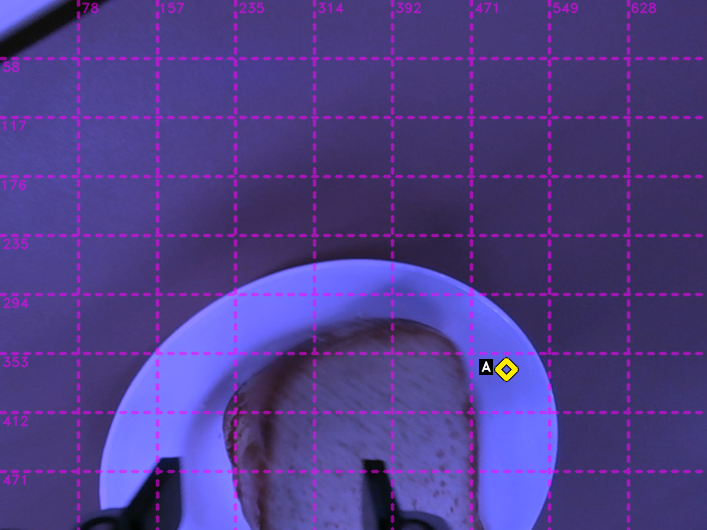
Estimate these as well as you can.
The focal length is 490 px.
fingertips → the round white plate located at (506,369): 0.13 m.
